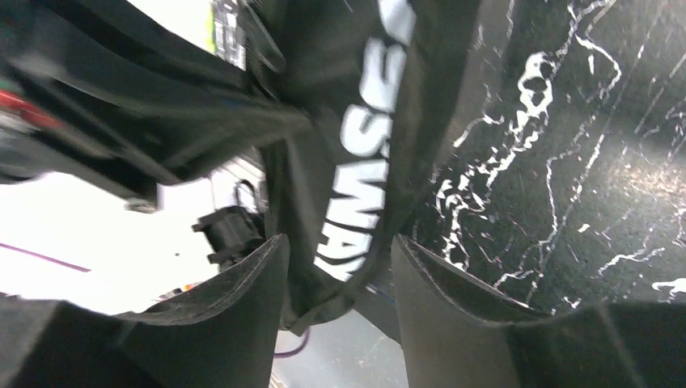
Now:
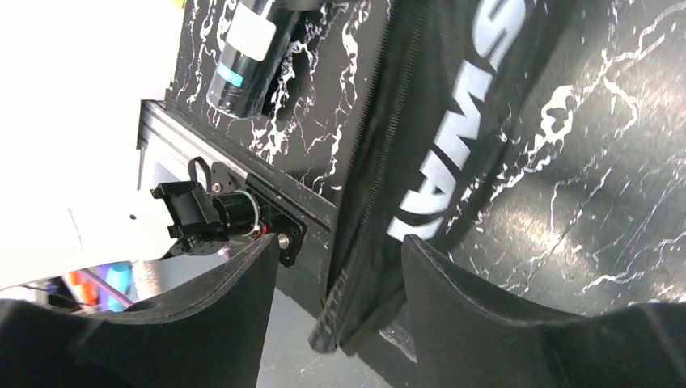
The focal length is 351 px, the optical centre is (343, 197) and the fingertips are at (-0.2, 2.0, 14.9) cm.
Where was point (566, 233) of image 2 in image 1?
[569, 212]
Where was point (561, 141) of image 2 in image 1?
[544, 114]
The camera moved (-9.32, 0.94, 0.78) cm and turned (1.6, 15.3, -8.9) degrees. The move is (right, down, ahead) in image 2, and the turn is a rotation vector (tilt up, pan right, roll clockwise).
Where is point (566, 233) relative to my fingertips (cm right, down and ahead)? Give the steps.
Same point in image 1: (569, 212)
Lens distortion: small
Corrected for the turn = (569, 212) rotated by (-1.6, -15.3, 8.9) degrees = (449, 244)
Disparity in x = 449 - 566 = -117 px
Pixels from centre = 449 - 343 = 106 px
Depth = (focal length * move right - pixels from centre * move ahead) / disparity = (351 * (-9.32) - 106 * 0.78) / (-117) = (-3271.32 - 82.68) / (-117) = -3354 / (-117) = 28.7 cm
Right of the camera ~ 18.5 cm
Down from the camera ~ 2.9 cm
Offset = (right, down, depth) - fingertips = (18.5, 2.9, 28.7) - (-0.2, 2.0, 14.9) = (18.7, 0.9, 13.8) cm
If I closed now, would that point be between the fingertips? no
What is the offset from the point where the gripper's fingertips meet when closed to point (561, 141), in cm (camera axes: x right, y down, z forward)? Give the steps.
Same point in image 1: (544, 114)
Lens distortion: small
Corrected for the turn = (544, 114) rotated by (-1.6, -15.3, 8.9) degrees = (442, 154)
Disparity in x = 442 - 561 = -119 px
Pixels from centre = 442 - 343 = 99 px
Depth = (focal length * move right - pixels from centre * move ahead) / disparity = (351 * (-9.32) - 99 * 0.78) / (-119) = (-3271.32 - 77.22) / (-119) = -3348.54 / (-119) = 28.1 cm
Right of the camera ~ 17.6 cm
Down from the camera ~ -4.5 cm
Offset = (right, down, depth) - fingertips = (17.6, -4.5, 28.1) - (-0.2, 2.0, 14.9) = (17.8, -6.5, 13.2) cm
If I closed now, would that point be between the fingertips? no
